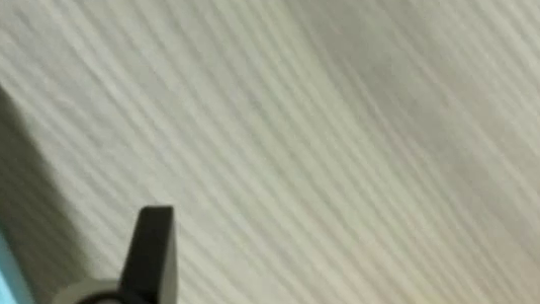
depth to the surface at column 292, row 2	8 in
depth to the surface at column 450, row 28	8 in
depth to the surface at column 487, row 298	10 in
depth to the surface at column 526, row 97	9 in
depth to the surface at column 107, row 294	5 in
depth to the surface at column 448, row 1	8 in
